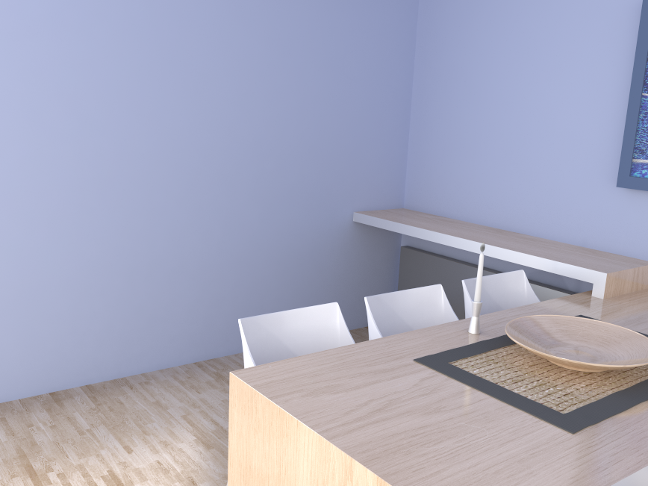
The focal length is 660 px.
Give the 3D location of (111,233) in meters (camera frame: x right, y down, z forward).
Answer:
(-1.12, -0.05, 3.47)

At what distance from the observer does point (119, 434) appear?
305 centimetres

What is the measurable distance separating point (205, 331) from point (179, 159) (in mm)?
1034

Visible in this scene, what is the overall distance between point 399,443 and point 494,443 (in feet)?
0.80

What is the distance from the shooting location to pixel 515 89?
153 inches

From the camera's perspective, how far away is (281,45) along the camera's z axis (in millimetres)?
3875

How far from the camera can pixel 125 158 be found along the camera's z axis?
3.44 m

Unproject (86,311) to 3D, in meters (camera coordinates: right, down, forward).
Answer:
(-1.25, 0.36, 3.47)

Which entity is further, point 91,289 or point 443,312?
point 91,289

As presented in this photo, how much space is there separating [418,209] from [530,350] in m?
2.54

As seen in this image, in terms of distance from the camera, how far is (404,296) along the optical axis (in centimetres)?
284

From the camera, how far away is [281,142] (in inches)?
158

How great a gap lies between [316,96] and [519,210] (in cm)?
140

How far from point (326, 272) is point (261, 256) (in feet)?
1.76

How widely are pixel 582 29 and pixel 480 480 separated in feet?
9.21

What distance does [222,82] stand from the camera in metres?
3.69

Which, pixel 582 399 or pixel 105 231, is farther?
pixel 105 231

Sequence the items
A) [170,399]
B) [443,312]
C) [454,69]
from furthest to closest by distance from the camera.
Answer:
[454,69], [170,399], [443,312]

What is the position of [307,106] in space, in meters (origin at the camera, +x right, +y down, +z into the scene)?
(-0.10, -0.84, 4.06)

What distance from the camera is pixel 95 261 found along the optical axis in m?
3.45

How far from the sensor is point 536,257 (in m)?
3.32

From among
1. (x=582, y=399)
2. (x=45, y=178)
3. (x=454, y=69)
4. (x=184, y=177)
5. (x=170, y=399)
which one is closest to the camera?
(x=582, y=399)

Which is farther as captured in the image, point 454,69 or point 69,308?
point 454,69
